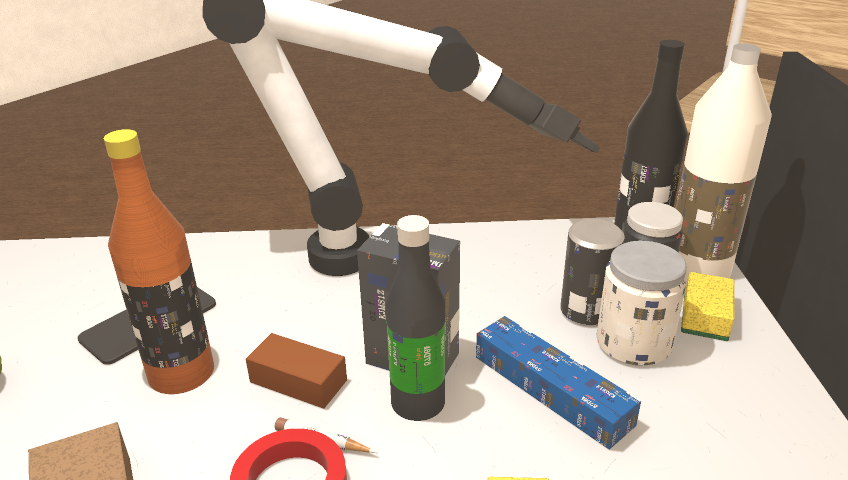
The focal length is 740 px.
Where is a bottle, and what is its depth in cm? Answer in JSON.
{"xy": [416, 327], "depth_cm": 72.6}
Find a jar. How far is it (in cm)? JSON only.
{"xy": [641, 302], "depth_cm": 80.9}
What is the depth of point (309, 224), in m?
2.34
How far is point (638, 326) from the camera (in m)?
0.83
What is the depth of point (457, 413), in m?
0.80
